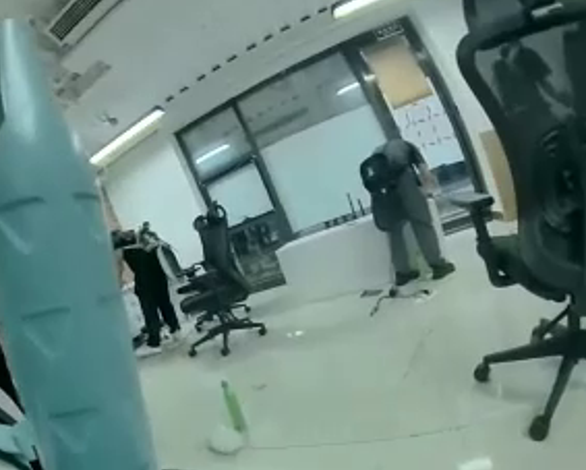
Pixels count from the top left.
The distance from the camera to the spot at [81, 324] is 5.0 cm.
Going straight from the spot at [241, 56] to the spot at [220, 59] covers 33.0 cm.
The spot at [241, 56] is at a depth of 399.0 cm.
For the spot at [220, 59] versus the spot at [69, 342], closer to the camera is the spot at [69, 342].
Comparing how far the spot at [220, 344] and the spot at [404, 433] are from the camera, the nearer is the spot at [404, 433].
